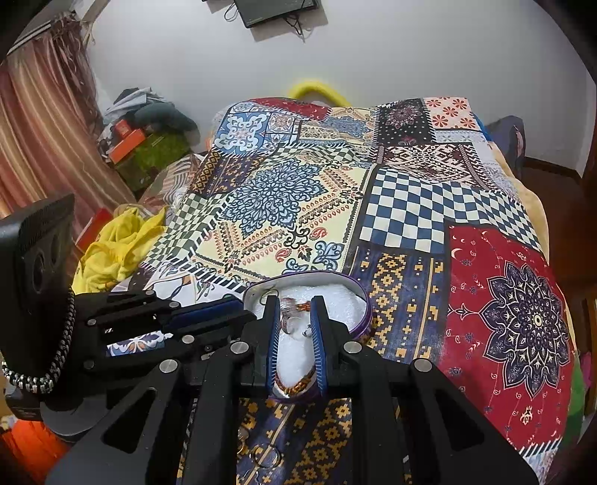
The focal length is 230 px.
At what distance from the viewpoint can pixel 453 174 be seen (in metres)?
0.30

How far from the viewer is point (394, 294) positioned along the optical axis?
167 mm

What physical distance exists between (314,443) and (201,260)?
0.22 meters

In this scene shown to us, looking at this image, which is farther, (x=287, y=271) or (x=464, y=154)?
(x=464, y=154)

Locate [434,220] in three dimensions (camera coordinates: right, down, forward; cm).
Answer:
(14.4, -2.7, 19.9)

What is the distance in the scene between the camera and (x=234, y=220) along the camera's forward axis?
0.28 m

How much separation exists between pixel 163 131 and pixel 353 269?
65.77 inches

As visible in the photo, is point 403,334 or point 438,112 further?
point 438,112

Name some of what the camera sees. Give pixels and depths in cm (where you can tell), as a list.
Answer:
- clear ring [289, 308]
- tin [364, 295]: 14.4 cm

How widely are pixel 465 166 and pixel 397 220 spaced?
0.877ft

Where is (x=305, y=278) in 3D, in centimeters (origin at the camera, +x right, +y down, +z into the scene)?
(1.1, 2.4, 17.5)

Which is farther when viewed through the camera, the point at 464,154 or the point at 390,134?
the point at 390,134

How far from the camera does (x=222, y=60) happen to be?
3.235 feet

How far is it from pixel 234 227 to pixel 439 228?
22.6 cm

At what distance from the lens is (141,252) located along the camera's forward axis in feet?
1.53

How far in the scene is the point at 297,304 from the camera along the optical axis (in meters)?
0.17

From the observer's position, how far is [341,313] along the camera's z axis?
0.15m

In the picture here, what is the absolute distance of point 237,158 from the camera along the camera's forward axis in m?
0.48
